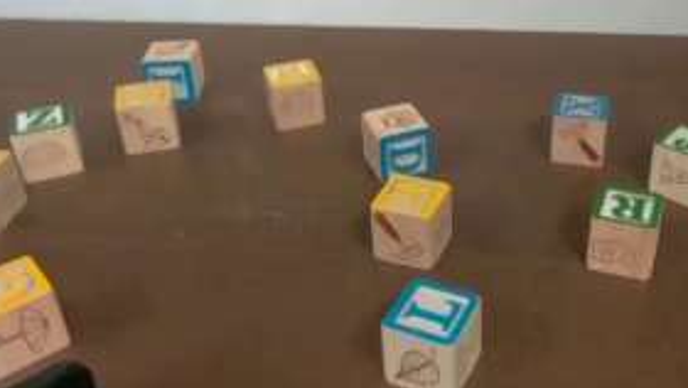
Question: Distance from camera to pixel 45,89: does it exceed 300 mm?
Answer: Yep

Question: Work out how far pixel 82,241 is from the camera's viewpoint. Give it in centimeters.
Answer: Approx. 42.9 cm

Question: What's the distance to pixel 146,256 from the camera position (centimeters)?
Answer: Approx. 41.4 cm

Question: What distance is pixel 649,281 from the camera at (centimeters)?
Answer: Approx. 36.1 cm

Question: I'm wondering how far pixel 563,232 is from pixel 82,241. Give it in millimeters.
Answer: Approx. 241 mm

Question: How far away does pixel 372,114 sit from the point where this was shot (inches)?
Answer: Approx. 17.9 in

